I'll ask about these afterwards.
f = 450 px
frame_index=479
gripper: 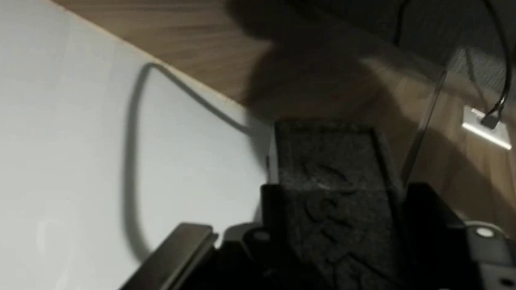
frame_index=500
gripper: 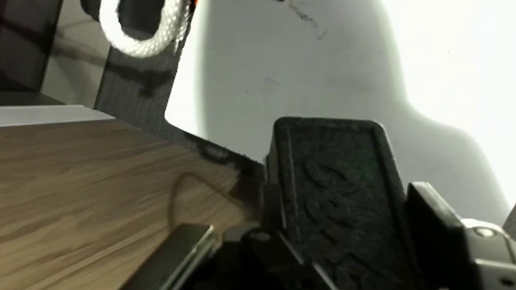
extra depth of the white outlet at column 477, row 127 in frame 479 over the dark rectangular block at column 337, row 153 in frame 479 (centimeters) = 54.1
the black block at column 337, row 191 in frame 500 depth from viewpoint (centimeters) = 16.3
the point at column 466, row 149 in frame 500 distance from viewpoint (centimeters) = 34.1
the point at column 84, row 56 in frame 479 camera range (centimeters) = 47.8
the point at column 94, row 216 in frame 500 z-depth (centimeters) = 79.5
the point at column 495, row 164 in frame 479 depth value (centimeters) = 59.2
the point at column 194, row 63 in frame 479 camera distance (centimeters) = 54.8
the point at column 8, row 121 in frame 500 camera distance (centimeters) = 117.3
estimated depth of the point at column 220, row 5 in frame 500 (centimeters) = 39.9
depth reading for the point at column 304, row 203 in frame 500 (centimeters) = 15.9
